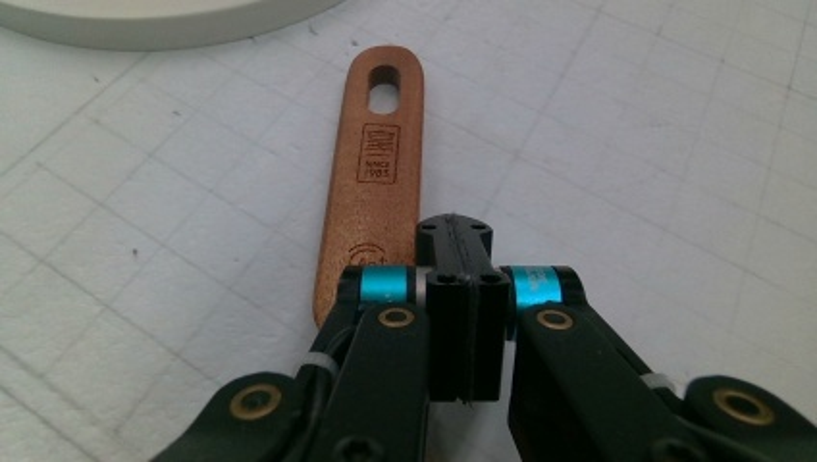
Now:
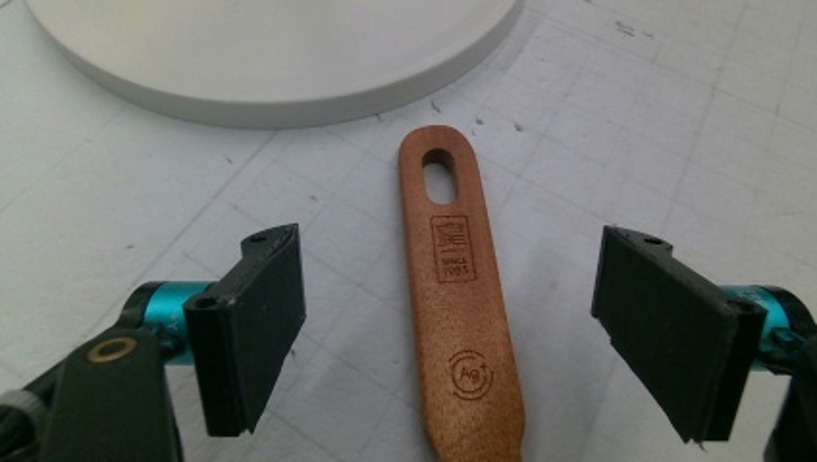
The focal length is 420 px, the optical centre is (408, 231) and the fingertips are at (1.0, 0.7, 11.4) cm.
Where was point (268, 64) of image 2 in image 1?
out of view
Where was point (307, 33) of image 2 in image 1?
out of view
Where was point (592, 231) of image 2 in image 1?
[453, 142]
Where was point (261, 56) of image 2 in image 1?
out of view
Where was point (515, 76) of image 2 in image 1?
[396, 1]
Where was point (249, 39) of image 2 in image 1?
out of view
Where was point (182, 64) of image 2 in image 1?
out of view
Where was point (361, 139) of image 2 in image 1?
[232, 60]
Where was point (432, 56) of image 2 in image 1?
out of view
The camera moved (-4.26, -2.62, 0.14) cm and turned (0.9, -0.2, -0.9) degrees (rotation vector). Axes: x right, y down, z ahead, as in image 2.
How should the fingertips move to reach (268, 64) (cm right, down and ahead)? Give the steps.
Match in image 1: out of view, so can't triangulate
Depth ≈ 13.9 cm
Right of the camera = (x - centre x) · depth / focal length = (268 - 408) · 13.9 / 420 = -4.6 cm
Down from the camera = (y - centre y) · depth / focal length = (64 - 231) · 13.9 / 420 = -5.5 cm
From the fingertips = (right, down, depth) - fingertips = (-4.6, -5.5, 13.9) - (1.0, 0.7, 11.4) = (-5.6, -6.2, 2.5) cm
Would closing now pinch that exact spot? no
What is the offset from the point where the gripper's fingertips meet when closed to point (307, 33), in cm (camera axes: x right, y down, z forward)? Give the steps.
Match in image 1: out of view, so can't triangulate
Depth ≈ 14.6 cm
Right of the camera = (x - centre x) · depth / focal length = (307 - 408) · 14.6 / 420 = -3.5 cm
Down from the camera = (y - centre y) · depth / focal length = (33 - 231) · 14.6 / 420 = -6.9 cm
From the fingertips = (right, down, depth) - fingertips = (-3.5, -6.9, 14.6) - (1.0, 0.7, 11.4) = (-4.5, -7.6, 3.2) cm
Would closing now pinch that exact spot? no
